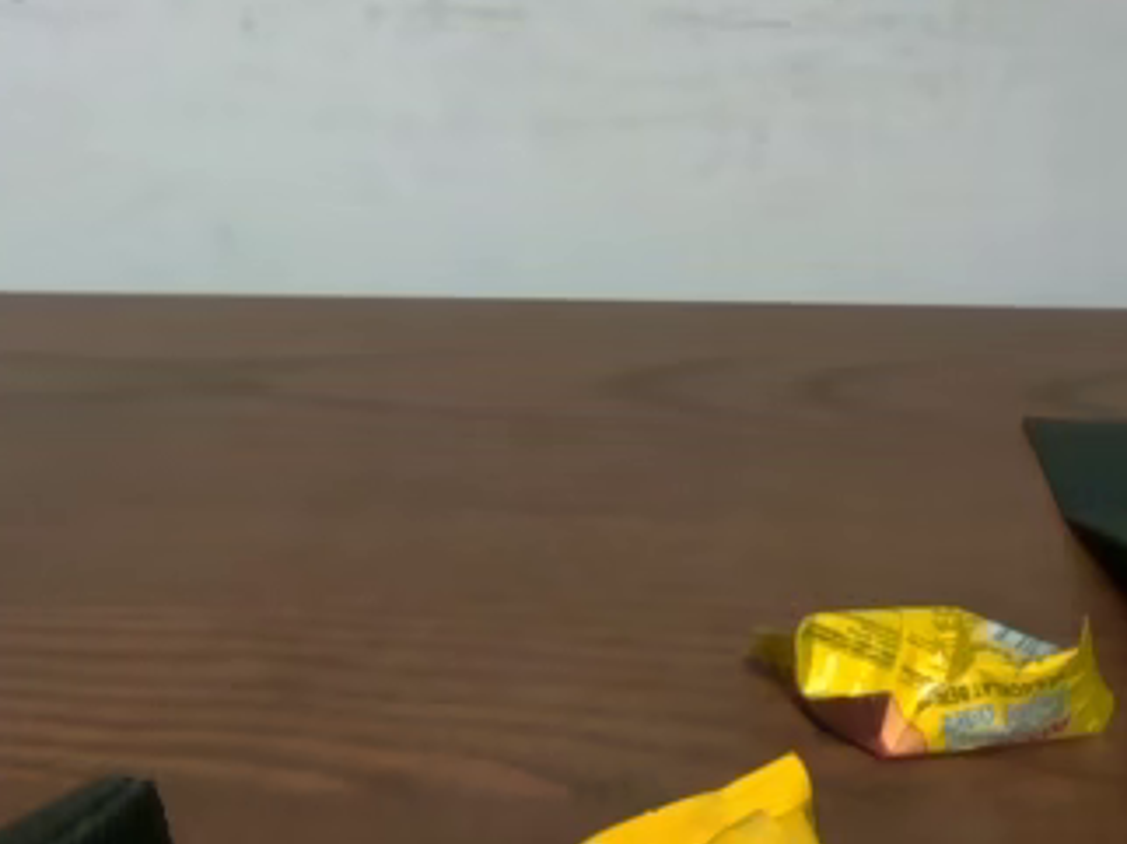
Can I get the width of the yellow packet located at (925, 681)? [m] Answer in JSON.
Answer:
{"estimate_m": 0.043}
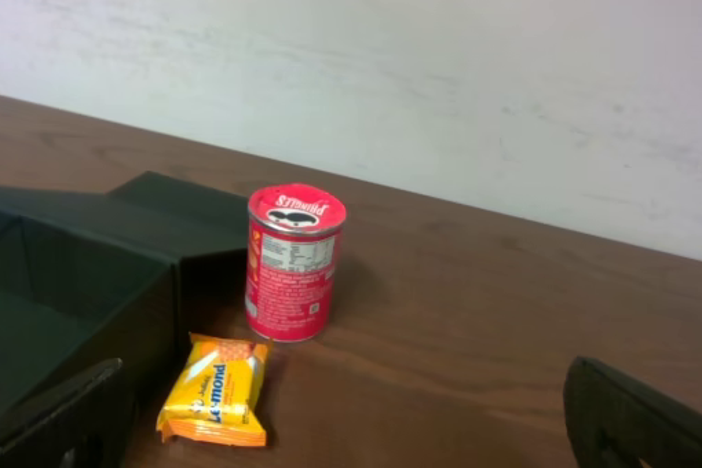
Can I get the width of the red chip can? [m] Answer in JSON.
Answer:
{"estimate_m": 0.061}
